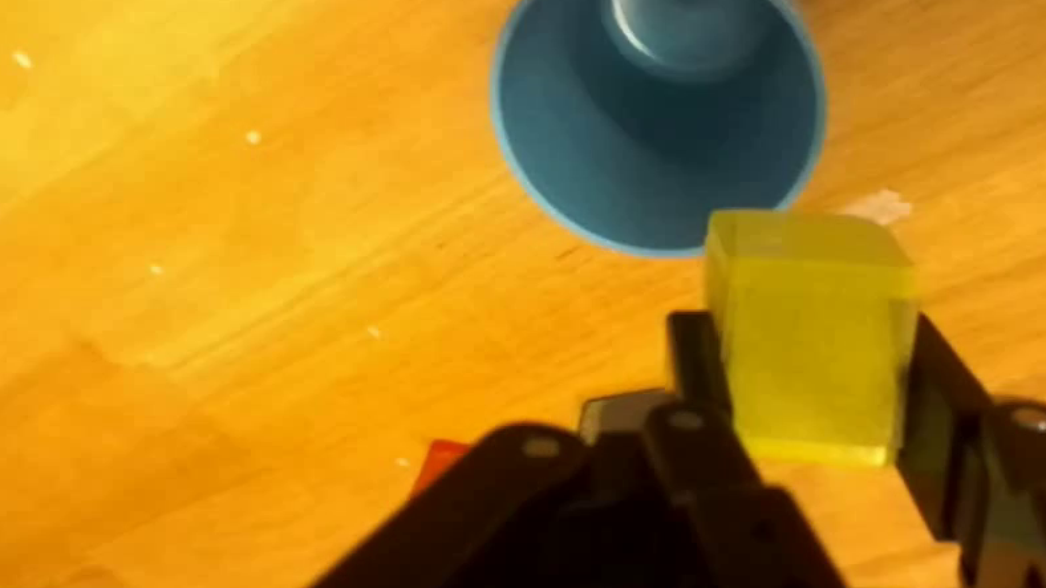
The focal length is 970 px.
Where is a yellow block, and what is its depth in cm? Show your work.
Pixel: (813, 352)
Opposite edges: (717, 330), (914, 344)
Apparent span = sqrt((914 - 717)^2 + (344 - 330)^2) = 197 px
Real span ≈ 3.1 cm
Distance from the camera = focal length * real span / apparent span = 970 * 3.1 / 197 = 15.3 cm
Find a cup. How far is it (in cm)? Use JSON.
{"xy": [647, 154], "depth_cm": 27.3}
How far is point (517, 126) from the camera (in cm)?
23.8
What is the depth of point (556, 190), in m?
0.247
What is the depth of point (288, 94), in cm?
33.0
